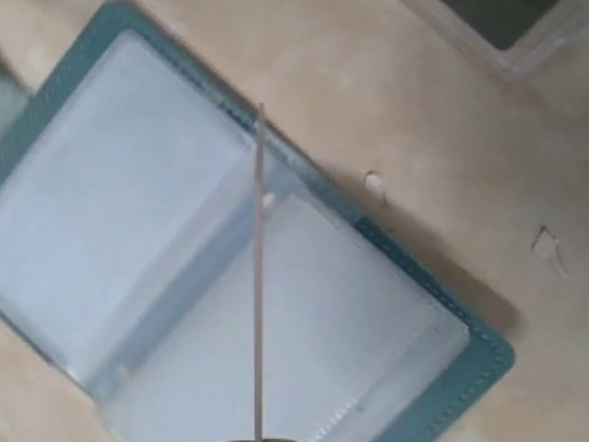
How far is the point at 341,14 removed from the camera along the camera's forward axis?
0.622ft

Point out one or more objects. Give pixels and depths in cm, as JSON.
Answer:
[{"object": "card holder", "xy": [91, 222], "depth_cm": 19.6}]

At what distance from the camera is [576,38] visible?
184mm

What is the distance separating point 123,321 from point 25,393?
5.0 centimetres

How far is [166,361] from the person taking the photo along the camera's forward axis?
19.0cm

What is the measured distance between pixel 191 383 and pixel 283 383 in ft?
0.087

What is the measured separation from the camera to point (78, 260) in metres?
0.198

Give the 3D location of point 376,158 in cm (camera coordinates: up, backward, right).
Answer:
(1.8, -19.3, 2.4)

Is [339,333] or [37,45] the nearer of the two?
[339,333]

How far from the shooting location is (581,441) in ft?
0.645

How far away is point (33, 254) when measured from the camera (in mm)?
199

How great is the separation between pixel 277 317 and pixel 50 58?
10.7 centimetres

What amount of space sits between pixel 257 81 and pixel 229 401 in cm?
9.3

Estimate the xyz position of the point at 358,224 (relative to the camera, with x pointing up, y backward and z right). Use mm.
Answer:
(-1, -191, 18)

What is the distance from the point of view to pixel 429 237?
19.4 centimetres

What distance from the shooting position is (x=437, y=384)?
0.603 feet
